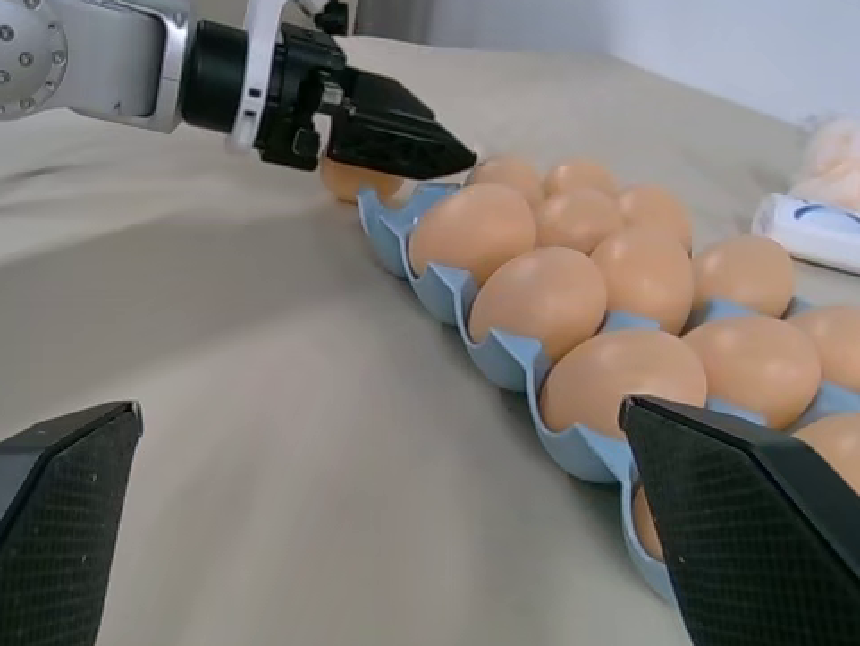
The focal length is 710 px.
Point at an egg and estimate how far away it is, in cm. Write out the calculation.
Pixel: (615, 365)
Edges: (543, 413), (692, 352)
Size in pixels = √((692 − 543)² + (413 − 352)²) = 161 px
Real size ≈ 4.6 cm
Depth = focal length × real size ÷ size in pixels = 710 × 4.6 ÷ 161 = 20.3 cm
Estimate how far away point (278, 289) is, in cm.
30.6
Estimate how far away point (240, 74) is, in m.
0.313
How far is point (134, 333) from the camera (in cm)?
26.4
